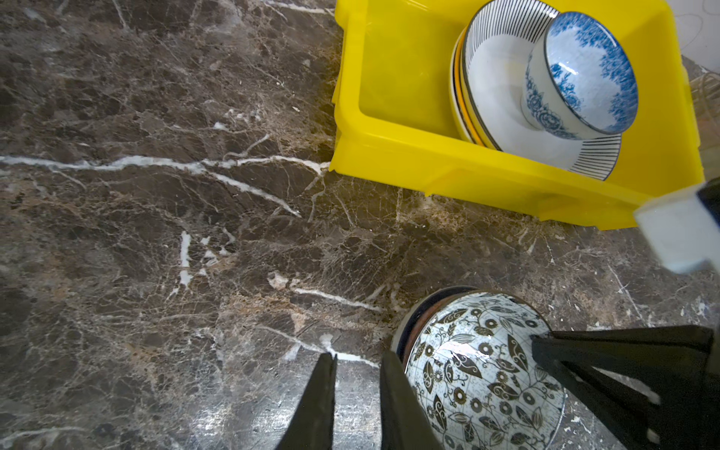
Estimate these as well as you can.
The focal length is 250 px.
1. How much farther from the camera is the striped-rim plate located at column 499, row 98 than the spot at column 315, row 222?
approximately 41 millimetres
2. Distance between the spot at column 173, row 310 and the striped-rim plate located at column 499, row 98 please
approximately 356 millimetres
3. Say which is more distant from the camera: the spot at column 288, row 33 or the spot at column 622, row 347.
the spot at column 288, row 33
